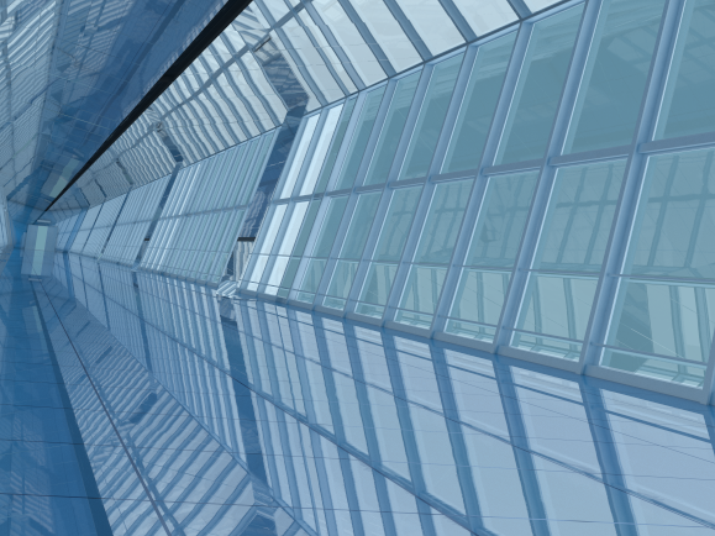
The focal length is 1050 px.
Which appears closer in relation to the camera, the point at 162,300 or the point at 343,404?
the point at 343,404

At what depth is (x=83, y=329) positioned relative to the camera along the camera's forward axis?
1076cm

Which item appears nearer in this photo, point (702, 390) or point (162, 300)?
point (702, 390)

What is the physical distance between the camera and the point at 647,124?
1155 cm

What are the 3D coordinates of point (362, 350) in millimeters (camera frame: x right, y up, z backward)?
(38, -773, -11662)

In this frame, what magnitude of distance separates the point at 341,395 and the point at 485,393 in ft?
4.99

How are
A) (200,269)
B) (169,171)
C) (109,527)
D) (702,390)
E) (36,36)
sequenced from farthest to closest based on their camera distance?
(169,171) → (200,269) → (36,36) → (702,390) → (109,527)

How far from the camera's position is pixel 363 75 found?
20.3 m

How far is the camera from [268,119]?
91.1ft

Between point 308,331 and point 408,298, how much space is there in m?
20.7

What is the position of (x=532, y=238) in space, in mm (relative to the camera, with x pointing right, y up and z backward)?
(2091, 374, -13363)

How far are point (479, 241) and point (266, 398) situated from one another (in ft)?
93.8

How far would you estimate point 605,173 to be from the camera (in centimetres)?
3797

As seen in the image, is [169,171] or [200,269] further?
[169,171]

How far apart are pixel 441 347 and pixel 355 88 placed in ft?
33.2

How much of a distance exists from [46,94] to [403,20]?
1199 cm

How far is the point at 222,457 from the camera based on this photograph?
472 cm

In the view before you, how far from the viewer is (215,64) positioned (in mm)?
16499

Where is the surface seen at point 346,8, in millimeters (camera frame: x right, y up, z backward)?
(-93, 3070, -12801)

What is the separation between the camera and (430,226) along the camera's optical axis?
35.2 meters

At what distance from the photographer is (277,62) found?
17050 millimetres

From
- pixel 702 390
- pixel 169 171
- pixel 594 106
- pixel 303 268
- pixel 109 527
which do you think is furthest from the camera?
pixel 169 171

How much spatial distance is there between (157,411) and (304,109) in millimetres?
18062
